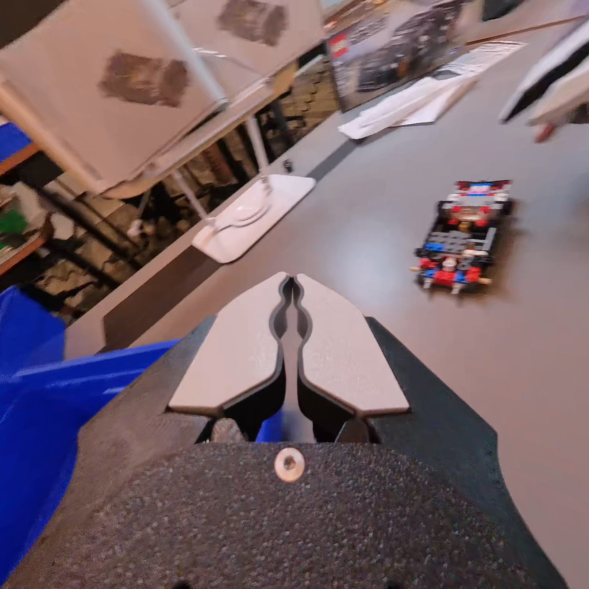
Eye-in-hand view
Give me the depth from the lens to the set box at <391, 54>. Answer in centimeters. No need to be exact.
51
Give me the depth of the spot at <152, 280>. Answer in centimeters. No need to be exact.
47
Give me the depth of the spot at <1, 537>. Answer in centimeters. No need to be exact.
23
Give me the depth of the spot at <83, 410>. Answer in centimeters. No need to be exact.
29
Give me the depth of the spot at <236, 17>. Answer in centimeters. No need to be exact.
31
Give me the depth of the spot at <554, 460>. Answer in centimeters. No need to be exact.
14
